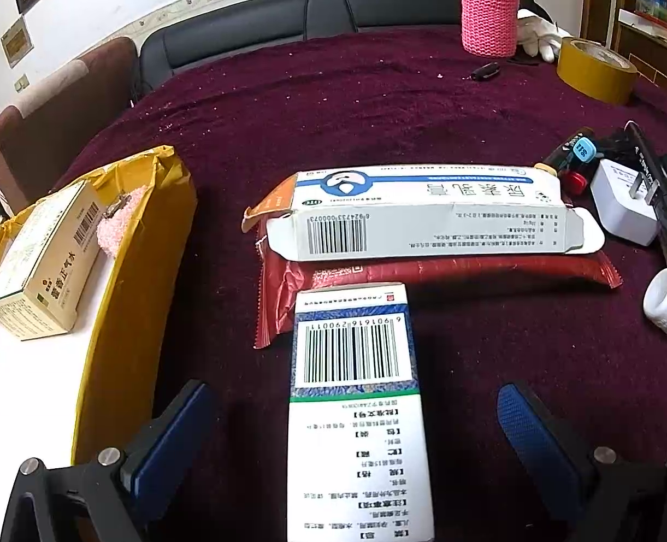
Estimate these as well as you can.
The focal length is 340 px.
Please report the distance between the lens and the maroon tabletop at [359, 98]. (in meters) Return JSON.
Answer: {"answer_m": 0.280}
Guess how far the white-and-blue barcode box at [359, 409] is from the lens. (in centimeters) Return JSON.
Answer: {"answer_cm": 7.9}
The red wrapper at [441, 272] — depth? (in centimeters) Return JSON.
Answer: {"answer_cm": 11.9}
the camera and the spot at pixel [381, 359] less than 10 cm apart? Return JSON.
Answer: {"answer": true}
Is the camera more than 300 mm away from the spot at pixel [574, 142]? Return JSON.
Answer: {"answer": false}
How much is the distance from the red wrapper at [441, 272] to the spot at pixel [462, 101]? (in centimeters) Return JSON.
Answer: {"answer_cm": 21.8}
